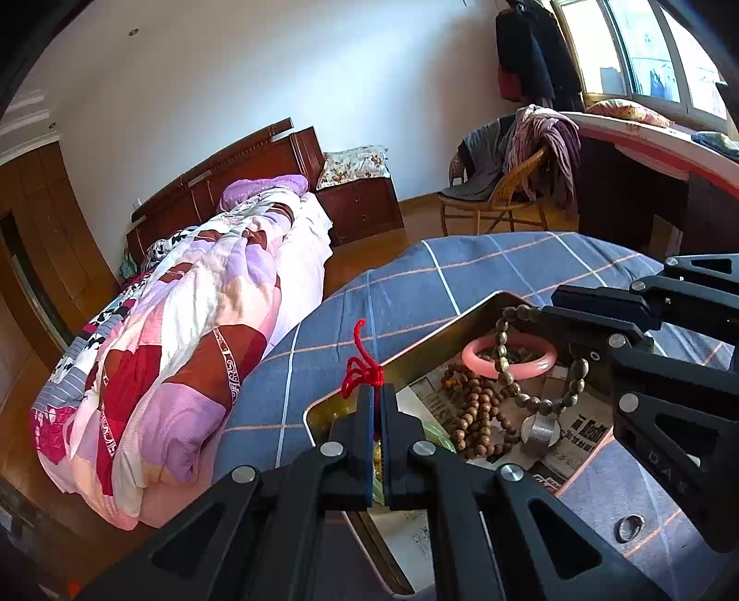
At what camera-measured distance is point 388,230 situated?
2030mm

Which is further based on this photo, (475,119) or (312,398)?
(475,119)

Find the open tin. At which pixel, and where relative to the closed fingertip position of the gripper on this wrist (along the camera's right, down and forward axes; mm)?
(418,347), offset (35, -13, 85)

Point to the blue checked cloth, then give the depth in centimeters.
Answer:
(462,268), 33.7 centimeters

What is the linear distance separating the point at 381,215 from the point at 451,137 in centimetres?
94.4

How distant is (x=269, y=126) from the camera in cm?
169.1

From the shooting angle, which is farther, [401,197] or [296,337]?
[401,197]

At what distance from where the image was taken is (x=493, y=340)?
0.227 m

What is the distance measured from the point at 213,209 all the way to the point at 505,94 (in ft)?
8.034

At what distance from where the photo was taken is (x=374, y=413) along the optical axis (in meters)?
0.104

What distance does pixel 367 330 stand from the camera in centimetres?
29.9

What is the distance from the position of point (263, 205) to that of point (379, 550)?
5.038ft

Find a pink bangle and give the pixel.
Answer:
[508,361]

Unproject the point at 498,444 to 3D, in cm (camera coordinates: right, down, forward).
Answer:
(8.6, 8.6, 16.7)

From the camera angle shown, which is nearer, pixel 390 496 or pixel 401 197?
pixel 390 496

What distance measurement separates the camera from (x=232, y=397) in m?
0.444

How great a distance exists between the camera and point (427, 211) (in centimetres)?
215.9

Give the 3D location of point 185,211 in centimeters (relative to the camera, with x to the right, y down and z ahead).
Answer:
(-156.9, -90.1, 188.1)

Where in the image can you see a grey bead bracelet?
(545, 407)

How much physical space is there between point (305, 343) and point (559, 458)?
0.263m

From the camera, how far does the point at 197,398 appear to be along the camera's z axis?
15.47 inches
